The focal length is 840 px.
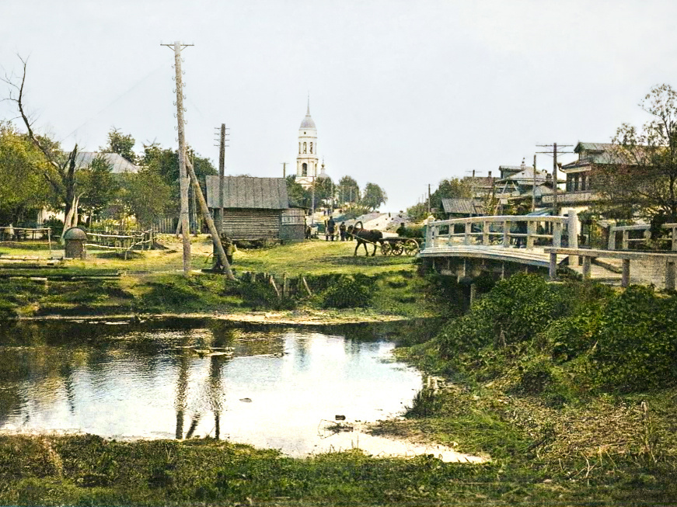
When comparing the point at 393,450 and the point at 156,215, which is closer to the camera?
the point at 393,450

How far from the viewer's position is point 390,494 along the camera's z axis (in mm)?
9405

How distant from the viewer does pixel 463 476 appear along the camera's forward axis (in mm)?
10096

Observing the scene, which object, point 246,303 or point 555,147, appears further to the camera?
point 555,147

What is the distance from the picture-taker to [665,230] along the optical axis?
25.7 meters

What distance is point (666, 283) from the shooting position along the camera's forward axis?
15.6m

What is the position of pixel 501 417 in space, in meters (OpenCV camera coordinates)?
(2.61, 2.62, 13.55)

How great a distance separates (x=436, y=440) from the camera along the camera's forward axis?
501 inches

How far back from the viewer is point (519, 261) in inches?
831

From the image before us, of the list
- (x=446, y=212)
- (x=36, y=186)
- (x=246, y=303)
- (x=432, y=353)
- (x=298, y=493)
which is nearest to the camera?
(x=298, y=493)

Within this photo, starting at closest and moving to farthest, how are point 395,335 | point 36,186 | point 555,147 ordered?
point 395,335 < point 36,186 < point 555,147

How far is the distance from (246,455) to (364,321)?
51.8 ft

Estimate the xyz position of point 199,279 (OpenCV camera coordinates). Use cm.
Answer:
(-513, 95, 3102)

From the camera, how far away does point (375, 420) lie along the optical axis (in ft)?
47.3

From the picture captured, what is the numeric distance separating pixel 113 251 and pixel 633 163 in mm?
22345

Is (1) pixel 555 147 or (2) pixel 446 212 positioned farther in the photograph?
(2) pixel 446 212

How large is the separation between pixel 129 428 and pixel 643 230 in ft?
70.3

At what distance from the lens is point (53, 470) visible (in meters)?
10.7

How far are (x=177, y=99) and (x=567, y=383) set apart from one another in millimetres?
24394

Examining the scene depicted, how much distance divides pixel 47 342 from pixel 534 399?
1373cm

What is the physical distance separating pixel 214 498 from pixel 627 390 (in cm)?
685

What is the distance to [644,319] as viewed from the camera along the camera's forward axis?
13804 mm

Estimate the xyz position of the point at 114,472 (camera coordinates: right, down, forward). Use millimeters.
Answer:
(-2797, 2739, 10498)
